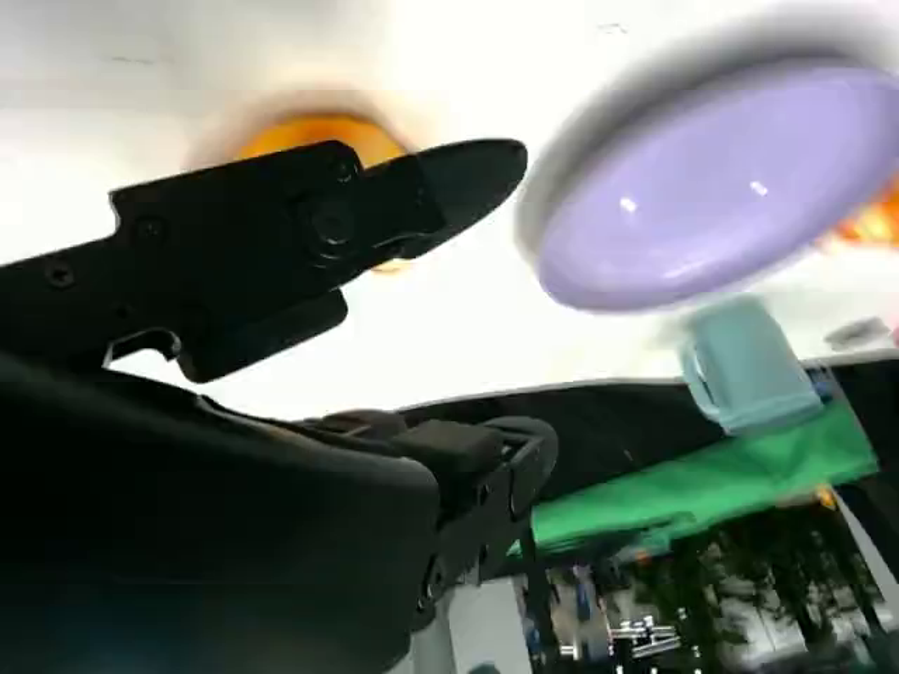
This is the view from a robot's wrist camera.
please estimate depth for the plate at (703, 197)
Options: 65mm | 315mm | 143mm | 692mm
315mm
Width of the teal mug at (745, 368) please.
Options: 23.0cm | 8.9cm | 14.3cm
8.9cm
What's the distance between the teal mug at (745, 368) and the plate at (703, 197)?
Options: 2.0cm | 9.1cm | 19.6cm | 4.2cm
19.6cm
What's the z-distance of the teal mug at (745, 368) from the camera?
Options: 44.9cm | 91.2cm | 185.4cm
44.9cm
